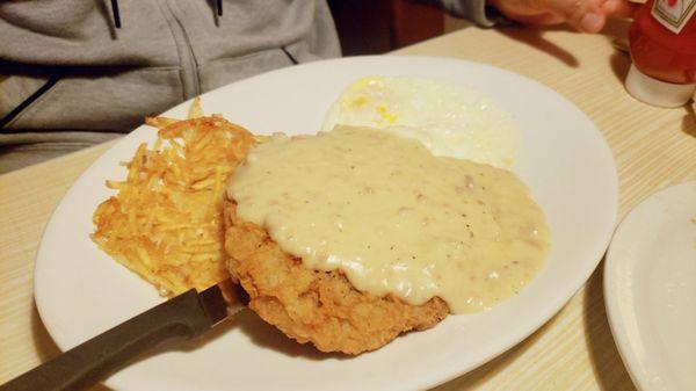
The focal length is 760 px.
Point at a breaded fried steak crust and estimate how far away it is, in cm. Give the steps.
Position in the image: (317, 296)
Opposite edges: (226, 252), (430, 326)
Size in the image = sqrt((430 - 226)**2 + (326 - 252)**2) = 217 px
Actual size ~ 11.5 cm
Depth = focal length * actual size / size in the image = 760 * 11.5 / 217 = 40.3 cm
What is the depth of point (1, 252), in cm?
49.2
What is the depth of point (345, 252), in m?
0.407
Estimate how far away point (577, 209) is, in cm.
45.6
